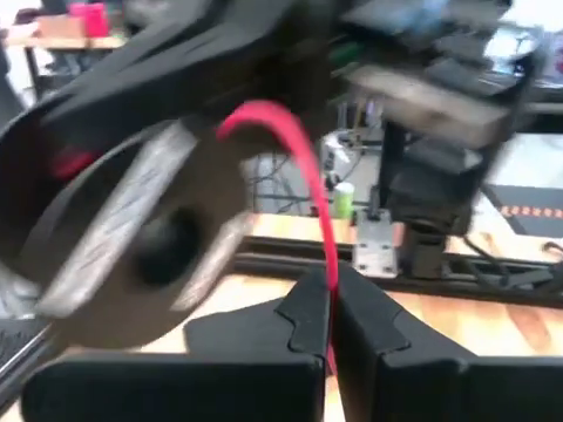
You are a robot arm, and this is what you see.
Query: Quick one: depth of point column 520, row 315? Roughly is fine.
Result: Roughly 413 mm.
Query: Of the two, point column 163, row 263 and point column 547, row 284, which one is farther back?
Result: Point column 547, row 284.
Query: Can you tell how much farther the camera is from point column 228, row 185 than from point column 364, row 344? Roughly is fine.
Result: Roughly 43 mm.
Query: What is the Euclidean distance between point column 510, row 54 and point column 547, row 284? Roughly is fine.
Result: Roughly 422 mm.
Query: Please give distance of point column 486, row 148 from point column 364, row 344. Roughly is fine.
Result: Roughly 75 mm.
Query: Distance, point column 228, row 185 to point column 520, row 315? Roughly is fine.
Result: Roughly 433 mm.
